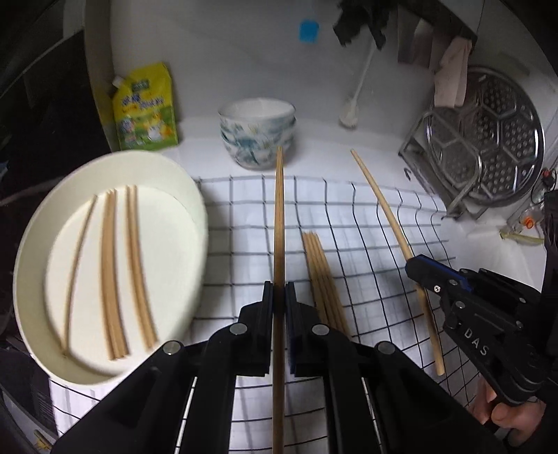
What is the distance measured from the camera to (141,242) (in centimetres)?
21.9

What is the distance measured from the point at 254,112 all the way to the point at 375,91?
26.6cm

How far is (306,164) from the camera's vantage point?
0.382 m

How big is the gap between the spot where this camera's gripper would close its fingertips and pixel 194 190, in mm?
135

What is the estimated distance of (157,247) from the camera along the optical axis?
220 mm

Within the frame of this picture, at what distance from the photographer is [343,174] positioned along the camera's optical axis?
38.3 centimetres

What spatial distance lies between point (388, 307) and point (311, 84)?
401 millimetres

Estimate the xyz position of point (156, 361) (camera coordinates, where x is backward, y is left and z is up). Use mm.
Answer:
(-54, 42, -43)

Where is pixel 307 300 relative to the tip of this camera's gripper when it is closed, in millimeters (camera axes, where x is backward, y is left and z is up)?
(-108, -34, -42)

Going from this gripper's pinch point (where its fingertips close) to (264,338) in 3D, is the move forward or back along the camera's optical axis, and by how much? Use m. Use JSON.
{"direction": "back", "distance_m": 0.055}

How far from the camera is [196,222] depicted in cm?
22.9

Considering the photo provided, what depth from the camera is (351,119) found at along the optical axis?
15.17 inches

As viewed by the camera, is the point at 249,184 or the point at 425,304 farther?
the point at 249,184

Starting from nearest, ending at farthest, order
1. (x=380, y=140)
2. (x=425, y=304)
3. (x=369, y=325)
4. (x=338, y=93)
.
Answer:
(x=425, y=304) < (x=369, y=325) < (x=338, y=93) < (x=380, y=140)

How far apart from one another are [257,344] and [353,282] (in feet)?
0.707

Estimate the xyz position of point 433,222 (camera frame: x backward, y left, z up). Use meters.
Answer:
(-0.350, -0.313, 0.023)

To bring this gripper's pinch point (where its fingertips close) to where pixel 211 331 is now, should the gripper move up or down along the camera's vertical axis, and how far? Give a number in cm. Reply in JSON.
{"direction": "down", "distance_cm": 6.8}

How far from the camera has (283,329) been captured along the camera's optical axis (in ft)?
0.390

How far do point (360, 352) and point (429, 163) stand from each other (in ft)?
1.921

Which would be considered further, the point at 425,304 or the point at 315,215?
the point at 315,215

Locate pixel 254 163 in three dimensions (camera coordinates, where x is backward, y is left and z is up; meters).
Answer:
(-0.317, 0.038, 0.109)

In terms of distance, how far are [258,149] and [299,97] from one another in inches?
6.82

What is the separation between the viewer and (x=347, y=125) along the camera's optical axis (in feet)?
1.365

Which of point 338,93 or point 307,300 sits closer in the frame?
point 307,300

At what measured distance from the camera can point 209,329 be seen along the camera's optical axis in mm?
203

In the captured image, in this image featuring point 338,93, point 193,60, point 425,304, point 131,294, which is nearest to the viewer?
point 425,304

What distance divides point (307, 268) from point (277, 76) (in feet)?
1.102
